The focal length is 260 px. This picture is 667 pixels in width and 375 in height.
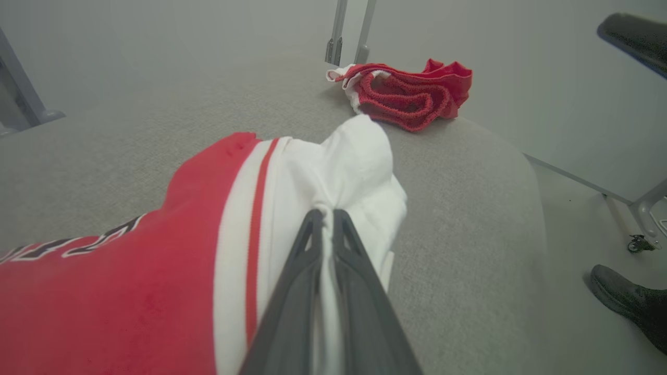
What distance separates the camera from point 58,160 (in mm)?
184

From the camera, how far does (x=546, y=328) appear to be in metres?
0.187

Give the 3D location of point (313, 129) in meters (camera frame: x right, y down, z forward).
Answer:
(-0.022, -0.075, 0.277)

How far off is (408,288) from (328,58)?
1116 millimetres

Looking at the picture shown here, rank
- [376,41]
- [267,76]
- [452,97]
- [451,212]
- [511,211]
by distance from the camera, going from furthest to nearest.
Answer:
[376,41], [267,76], [452,97], [511,211], [451,212]

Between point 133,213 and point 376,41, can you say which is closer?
point 133,213

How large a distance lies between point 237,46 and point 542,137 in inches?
43.80

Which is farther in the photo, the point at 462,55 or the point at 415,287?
the point at 462,55

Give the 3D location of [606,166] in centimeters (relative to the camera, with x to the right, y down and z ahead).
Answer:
(102.7, -12.3, 90.9)

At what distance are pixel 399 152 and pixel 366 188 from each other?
0.187 meters

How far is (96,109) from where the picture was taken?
242 millimetres

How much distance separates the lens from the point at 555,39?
0.760 meters

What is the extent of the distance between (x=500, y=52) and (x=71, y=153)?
110.5 cm

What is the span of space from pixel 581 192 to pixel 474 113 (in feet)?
1.943

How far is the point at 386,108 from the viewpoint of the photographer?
299 millimetres

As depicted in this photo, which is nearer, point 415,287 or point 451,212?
point 415,287

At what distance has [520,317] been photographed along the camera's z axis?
189 mm

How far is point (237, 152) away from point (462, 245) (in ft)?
0.639

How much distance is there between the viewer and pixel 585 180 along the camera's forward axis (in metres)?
0.969

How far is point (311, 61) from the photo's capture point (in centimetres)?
45.9

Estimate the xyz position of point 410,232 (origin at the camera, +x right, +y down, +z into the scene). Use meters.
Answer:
(0.064, 0.027, 0.212)

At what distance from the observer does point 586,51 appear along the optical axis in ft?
2.454

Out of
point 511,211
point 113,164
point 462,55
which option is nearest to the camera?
point 113,164
